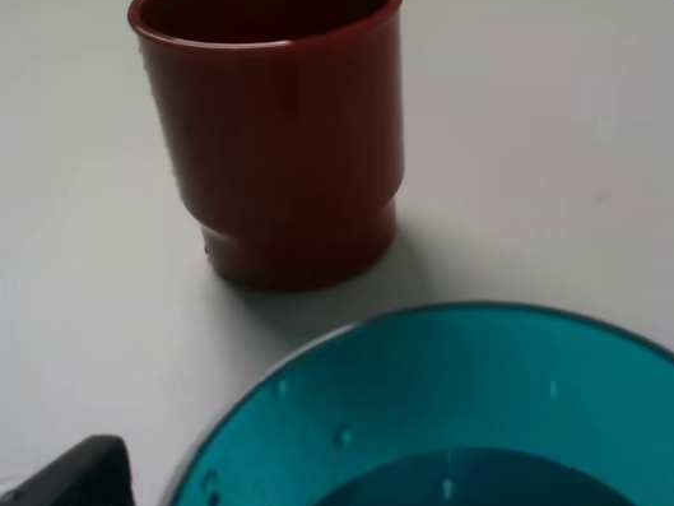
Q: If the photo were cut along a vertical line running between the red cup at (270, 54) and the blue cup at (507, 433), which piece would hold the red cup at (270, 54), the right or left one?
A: Left.
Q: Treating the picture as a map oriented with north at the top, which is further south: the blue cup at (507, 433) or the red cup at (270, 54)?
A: The blue cup.
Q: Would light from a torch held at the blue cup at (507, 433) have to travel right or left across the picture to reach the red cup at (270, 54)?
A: Left.
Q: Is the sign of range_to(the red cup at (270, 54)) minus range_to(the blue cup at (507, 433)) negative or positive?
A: Positive.
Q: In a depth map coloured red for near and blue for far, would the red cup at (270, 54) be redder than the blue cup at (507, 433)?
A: No.
